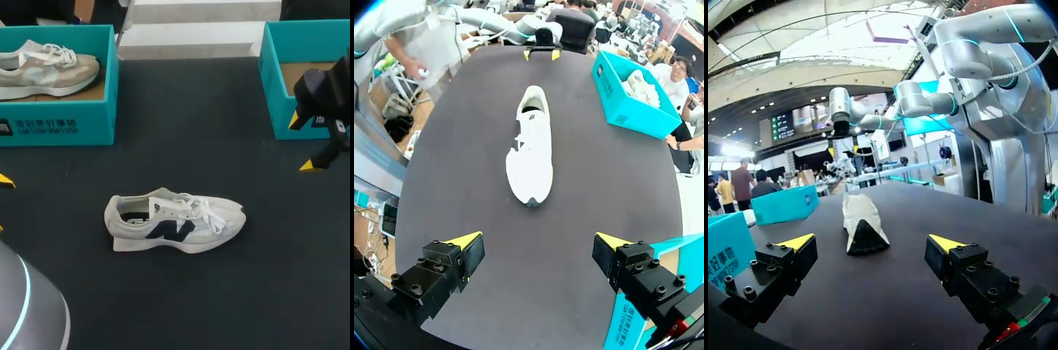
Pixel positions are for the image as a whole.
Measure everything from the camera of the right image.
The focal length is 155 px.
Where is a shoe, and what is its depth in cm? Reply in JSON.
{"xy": [863, 227], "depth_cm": 28.2}
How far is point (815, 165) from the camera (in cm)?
633.2
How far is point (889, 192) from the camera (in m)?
0.92
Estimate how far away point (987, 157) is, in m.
0.68
